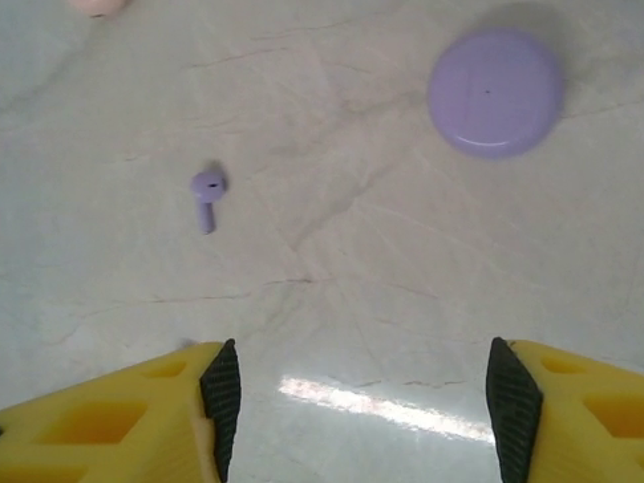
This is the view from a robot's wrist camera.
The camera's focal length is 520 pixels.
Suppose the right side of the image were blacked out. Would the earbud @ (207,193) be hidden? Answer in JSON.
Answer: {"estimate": "no"}
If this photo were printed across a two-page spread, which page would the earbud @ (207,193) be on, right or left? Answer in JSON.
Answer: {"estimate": "left"}
